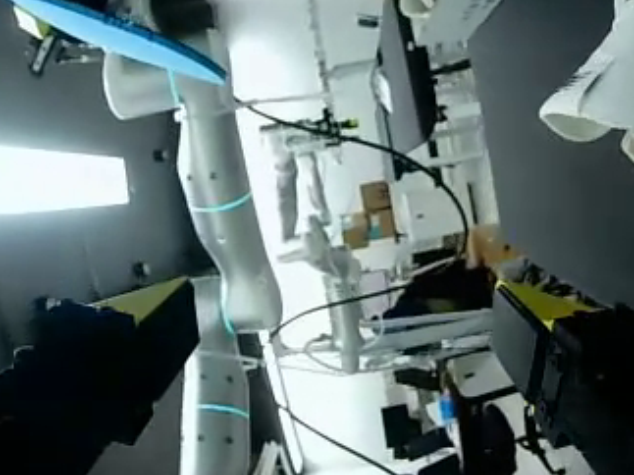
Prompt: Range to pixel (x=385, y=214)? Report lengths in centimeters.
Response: The camera is 435.9 centimeters from pixel (x=385, y=214).

